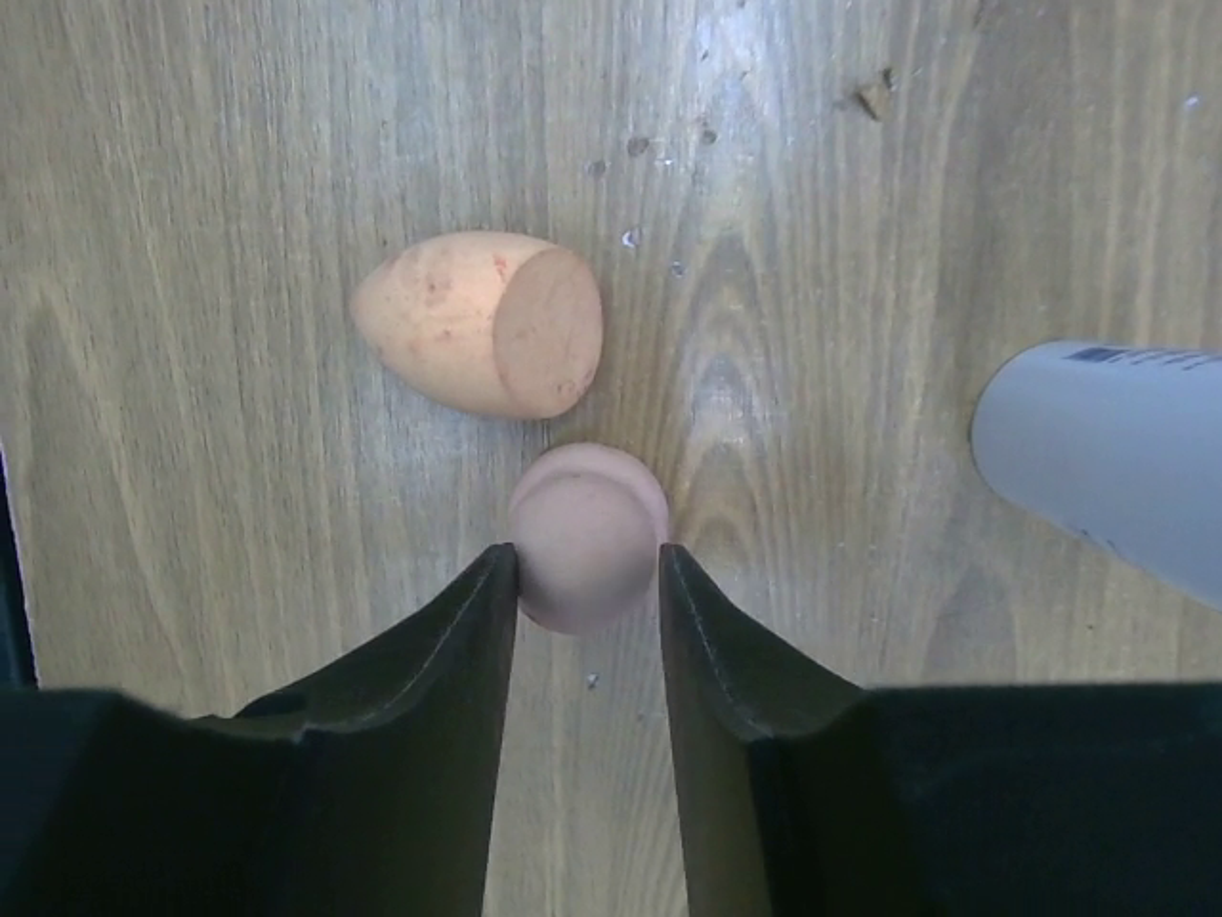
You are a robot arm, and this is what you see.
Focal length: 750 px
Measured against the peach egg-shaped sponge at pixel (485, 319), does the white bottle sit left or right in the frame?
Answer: right
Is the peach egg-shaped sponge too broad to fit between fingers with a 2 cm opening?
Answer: Yes.
